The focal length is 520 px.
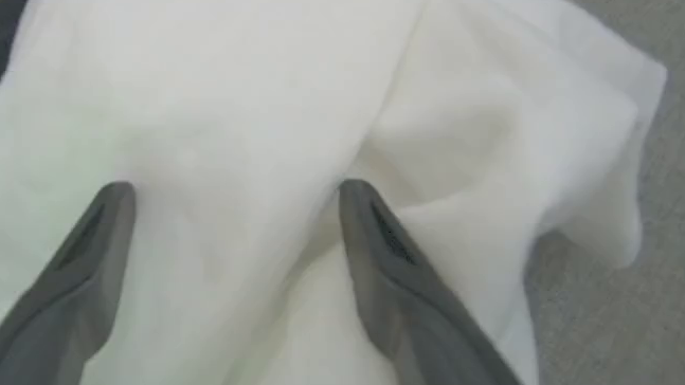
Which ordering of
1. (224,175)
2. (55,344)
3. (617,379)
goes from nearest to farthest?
1. (55,344)
2. (224,175)
3. (617,379)

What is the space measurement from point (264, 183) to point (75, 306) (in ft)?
0.148

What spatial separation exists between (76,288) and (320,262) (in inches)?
1.93

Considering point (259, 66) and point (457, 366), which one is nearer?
point (457, 366)

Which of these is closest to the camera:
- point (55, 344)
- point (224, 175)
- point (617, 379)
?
point (55, 344)

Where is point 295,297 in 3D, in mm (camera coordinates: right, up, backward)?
(-9, -21, -105)

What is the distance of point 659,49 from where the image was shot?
191mm

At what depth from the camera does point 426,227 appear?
0.110 meters

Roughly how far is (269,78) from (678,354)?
0.130 meters

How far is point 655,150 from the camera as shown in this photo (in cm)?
17.8

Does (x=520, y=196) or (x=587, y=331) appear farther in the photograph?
(x=587, y=331)

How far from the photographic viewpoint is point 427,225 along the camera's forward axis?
110mm

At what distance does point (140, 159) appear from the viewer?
10.8 cm

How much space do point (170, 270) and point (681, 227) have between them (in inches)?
5.73

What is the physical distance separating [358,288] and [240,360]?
28mm

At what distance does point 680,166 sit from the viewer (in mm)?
177

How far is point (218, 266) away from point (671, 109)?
0.506ft

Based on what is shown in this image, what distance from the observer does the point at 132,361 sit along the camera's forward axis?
0.312ft

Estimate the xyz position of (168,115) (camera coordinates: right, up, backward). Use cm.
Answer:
(-3.8, 1.7, -10.9)

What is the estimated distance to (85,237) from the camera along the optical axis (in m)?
0.086

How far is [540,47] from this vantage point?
0.121 meters

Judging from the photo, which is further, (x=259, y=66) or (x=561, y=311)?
(x=561, y=311)

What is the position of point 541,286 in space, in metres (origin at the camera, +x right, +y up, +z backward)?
(0.053, -0.025, -0.159)
